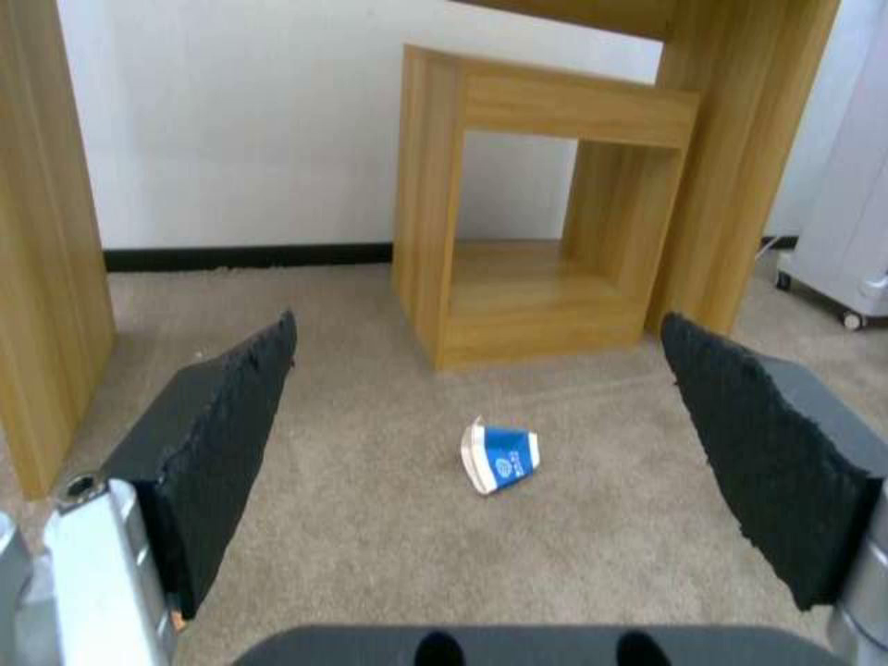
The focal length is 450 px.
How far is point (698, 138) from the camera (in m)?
1.035
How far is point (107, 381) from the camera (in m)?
0.808
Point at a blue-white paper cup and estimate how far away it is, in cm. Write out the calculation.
Position in the image: (500, 456)
Edges: (464, 464), (534, 434)
Size in the image = √((534 - 464)² + (464 - 434)²) = 76 px
Physical size ≈ 12.6 cm
Depth = focal length · physical size / size in the image = 450 · 12.6 / 76 = 74.6 cm
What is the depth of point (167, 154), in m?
1.064
